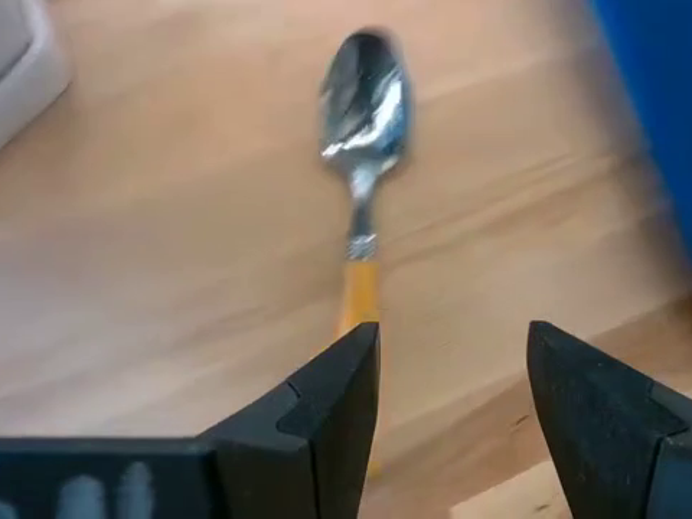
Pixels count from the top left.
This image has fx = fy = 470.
### Does the TCP fall short of the spoon located at x=361, y=188 after 60 millimetres along its heading? Yes or no?
Yes

### Based on this wrist cam shot, is the spoon located at x=361, y=188 left of where the TCP is now? Yes or no?
Yes

